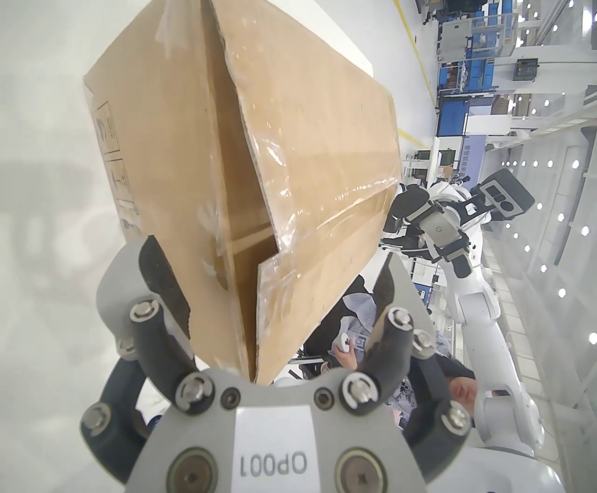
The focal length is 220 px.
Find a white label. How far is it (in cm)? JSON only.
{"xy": [274, 456], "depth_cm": 4.8}
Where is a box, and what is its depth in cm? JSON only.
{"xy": [252, 127], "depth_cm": 9.9}
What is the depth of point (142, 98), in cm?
11.3
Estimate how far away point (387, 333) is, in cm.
7.8
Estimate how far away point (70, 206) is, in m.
0.177
